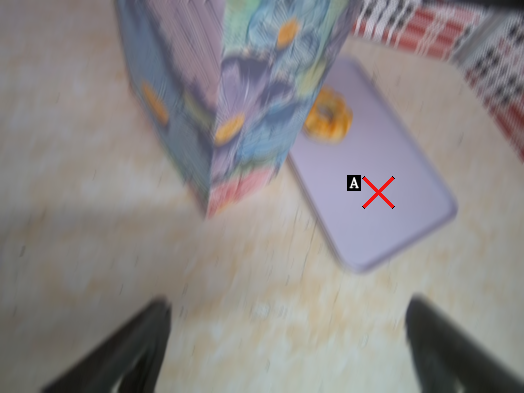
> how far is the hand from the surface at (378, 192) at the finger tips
33.4 centimeters.
